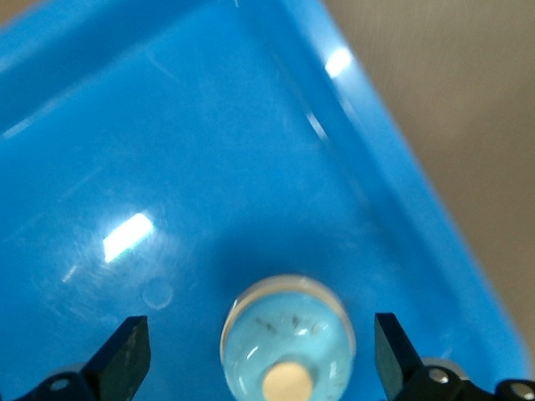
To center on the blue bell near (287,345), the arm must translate right.
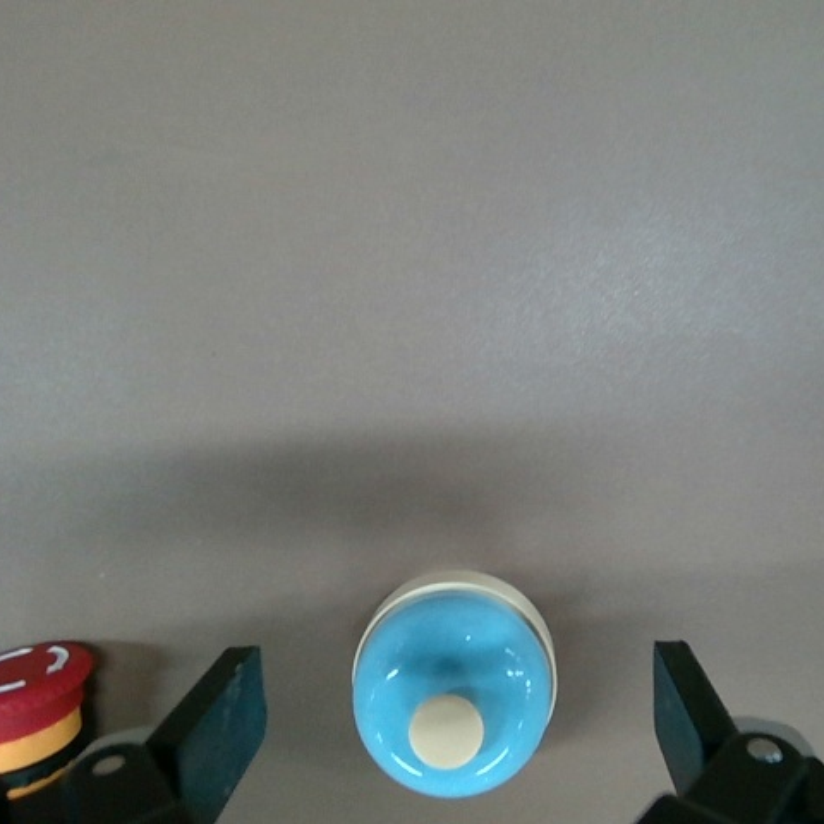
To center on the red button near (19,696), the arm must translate left.
